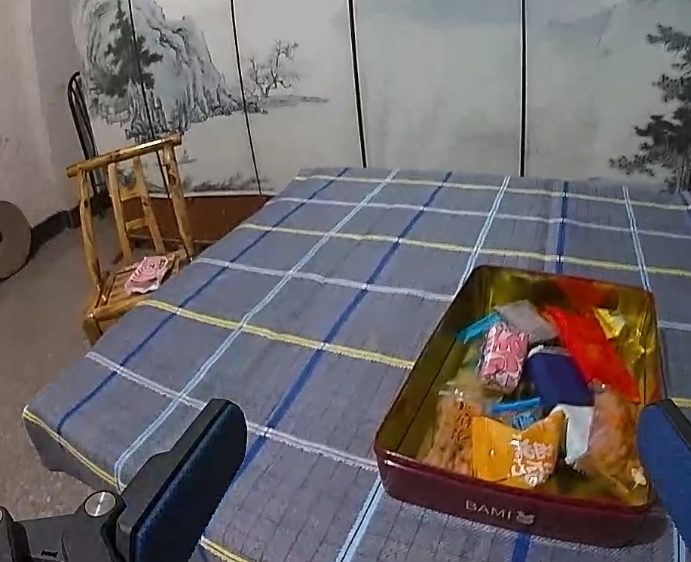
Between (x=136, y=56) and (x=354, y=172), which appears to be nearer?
(x=354, y=172)

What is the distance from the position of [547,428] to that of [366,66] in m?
1.26

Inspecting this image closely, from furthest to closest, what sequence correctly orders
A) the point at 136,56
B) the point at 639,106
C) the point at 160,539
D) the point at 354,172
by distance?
1. the point at 136,56
2. the point at 639,106
3. the point at 354,172
4. the point at 160,539

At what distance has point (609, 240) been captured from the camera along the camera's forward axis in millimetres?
534

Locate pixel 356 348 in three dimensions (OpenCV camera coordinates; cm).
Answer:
(1.0, 6.3, 43.3)

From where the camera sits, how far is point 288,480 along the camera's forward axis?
0.32 metres

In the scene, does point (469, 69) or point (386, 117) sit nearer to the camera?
point (469, 69)

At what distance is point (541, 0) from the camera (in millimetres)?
965

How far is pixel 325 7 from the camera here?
48.90 inches

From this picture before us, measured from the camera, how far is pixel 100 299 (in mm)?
1256

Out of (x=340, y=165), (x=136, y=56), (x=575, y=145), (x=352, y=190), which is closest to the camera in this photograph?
(x=352, y=190)

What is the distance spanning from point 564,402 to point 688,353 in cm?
16.8

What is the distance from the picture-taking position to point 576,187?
27.27 inches

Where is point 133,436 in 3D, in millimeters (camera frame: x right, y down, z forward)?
(-194, 135, 368)

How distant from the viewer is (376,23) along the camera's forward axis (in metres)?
1.20

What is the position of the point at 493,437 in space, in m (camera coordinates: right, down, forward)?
(0.091, 0.101, 0.274)

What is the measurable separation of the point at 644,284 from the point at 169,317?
551 millimetres

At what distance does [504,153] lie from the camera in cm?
123.4

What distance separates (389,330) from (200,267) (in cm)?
30.8

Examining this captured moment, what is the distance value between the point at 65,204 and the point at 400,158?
8.547 ft

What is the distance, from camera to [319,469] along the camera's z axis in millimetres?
320

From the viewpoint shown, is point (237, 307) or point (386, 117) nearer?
point (237, 307)
